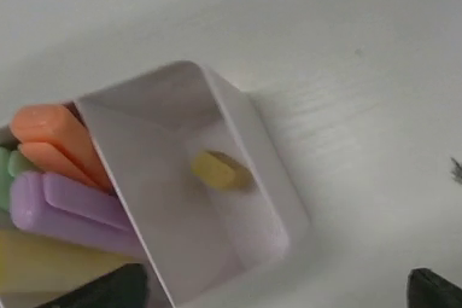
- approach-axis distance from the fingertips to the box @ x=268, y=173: 6.9 centimeters
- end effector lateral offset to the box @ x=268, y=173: left by 0.5 centimeters
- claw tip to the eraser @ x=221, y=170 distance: 10.7 centimeters
